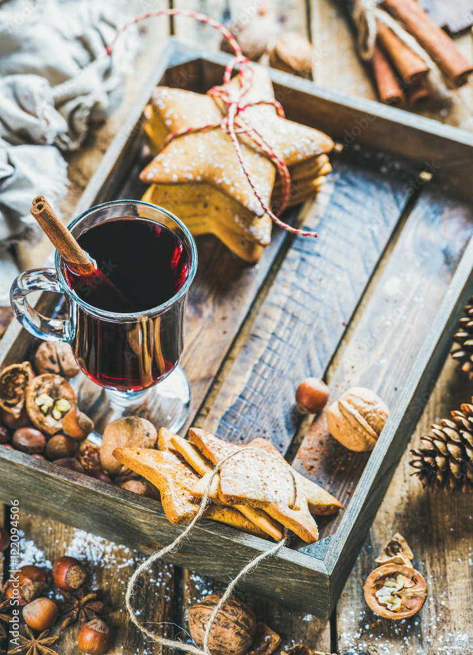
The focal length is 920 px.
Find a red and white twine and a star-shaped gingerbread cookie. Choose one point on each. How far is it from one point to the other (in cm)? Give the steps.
Red and white twine: pixel (233, 111), depth ≈ 58.4 cm
Star-shaped gingerbread cookie: pixel (219, 168), depth ≈ 58.2 cm
Gap across the image ≈ 3.8 cm
Depth gap = 58.4 - 58.2 = 0.2 cm
Straight-line distance = sqrt(gap across the image^2 + depth gap^2) = sqrt(3.8^2 + 0.2^2) = 3.8 cm
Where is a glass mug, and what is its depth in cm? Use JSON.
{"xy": [118, 336], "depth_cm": 48.9}
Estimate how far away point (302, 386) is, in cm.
57.5
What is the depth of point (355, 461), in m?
0.569
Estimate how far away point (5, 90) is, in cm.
63.3
